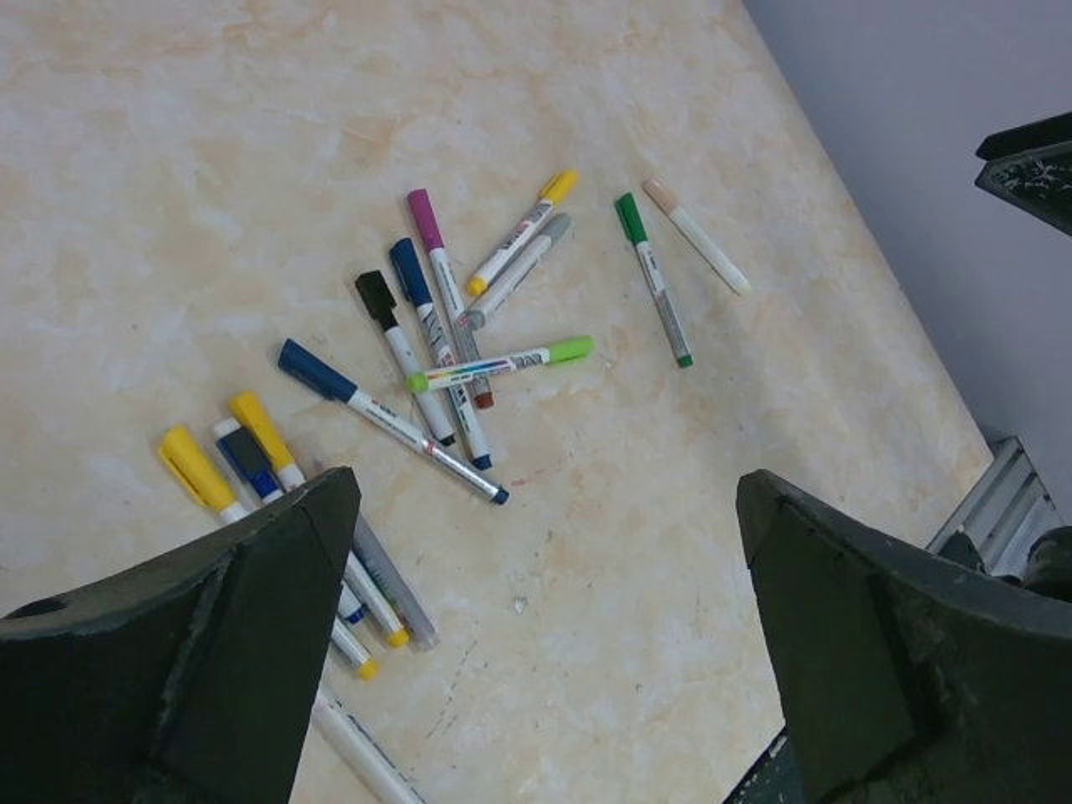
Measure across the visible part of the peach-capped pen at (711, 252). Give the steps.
True size ≈ 12.2 cm
Edges: (649, 181), (746, 292)
Size in the image = √((746 − 649)² + (292 − 181)²) = 147 px
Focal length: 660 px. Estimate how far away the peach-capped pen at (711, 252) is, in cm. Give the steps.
Depth = focal length × true size / size in the image = 660 × 12.2 / 147 = 54.8 cm
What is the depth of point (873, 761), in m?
0.09
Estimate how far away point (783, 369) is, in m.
0.55
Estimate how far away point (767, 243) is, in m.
0.60
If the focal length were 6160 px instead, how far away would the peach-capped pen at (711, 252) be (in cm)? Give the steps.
Depth = focal length × true size / size in the image = 6160 × 12.2 / 147 = 511.2 cm
